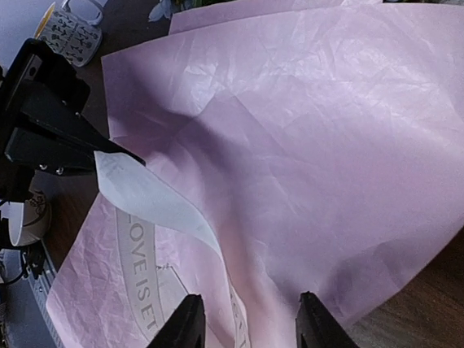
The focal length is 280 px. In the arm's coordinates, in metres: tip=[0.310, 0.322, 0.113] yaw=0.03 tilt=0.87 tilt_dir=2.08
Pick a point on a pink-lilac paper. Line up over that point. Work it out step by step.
Pink-lilac paper: at (331, 136)
Spot straight below the gripper: (277, 296)
Error right in the picture ~ 0.031 m
Error up in the picture ~ 0.071 m
Picture right, in the arm's axes = (cos(yaw), sin(yaw)) = (cos(0.03), sin(0.03)) = (1.000, 0.030)
Picture up, in the arm's axes = (-sin(yaw), cos(yaw)) = (-0.030, 1.000)
Move = error right * picture right + error up * picture up = 0.031 * (1.000, 0.030) + 0.071 * (-0.030, 1.000) = (0.029, 0.072) m
Goal = tip + move = (0.310, 0.322) + (0.029, 0.072) = (0.339, 0.394) m
Distance to move = sqrt(0.029**2 + 0.072**2) = 0.078 m
Lined up before the move (within 0.02 m)? 0.078 >= 0.02, so no
